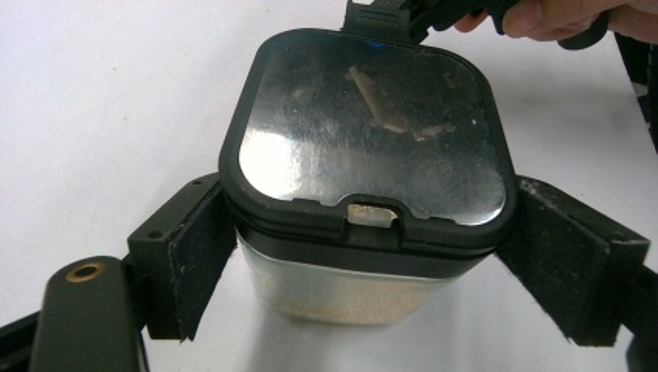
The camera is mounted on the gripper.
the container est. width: 6.6 centimeters
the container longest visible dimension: 10.1 centimeters
